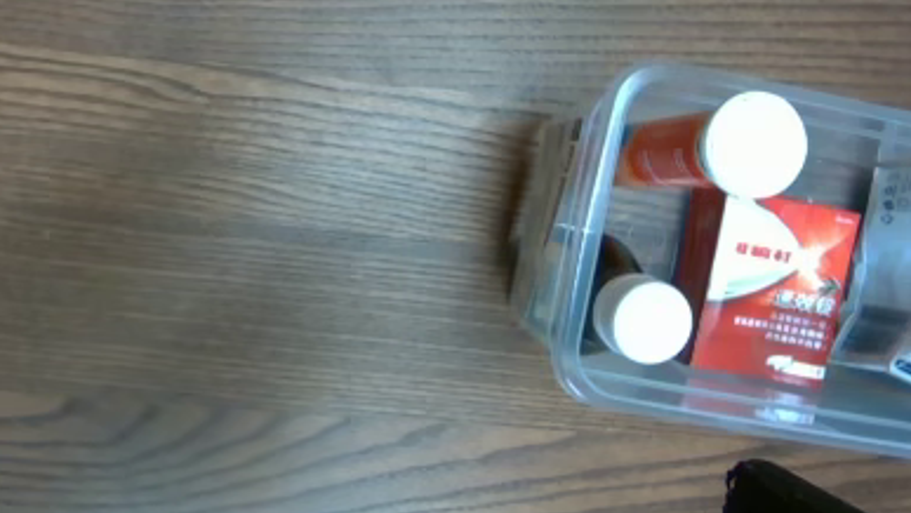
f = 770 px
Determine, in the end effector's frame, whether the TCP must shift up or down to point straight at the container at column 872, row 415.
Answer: down
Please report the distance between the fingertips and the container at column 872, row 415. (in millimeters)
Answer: 352 millimeters
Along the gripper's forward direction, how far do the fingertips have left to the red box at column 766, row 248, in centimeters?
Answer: 24.2 centimeters
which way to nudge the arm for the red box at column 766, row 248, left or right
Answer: right
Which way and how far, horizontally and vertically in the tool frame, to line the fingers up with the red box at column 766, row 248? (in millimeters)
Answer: right 192 millimeters, then down 98 millimeters
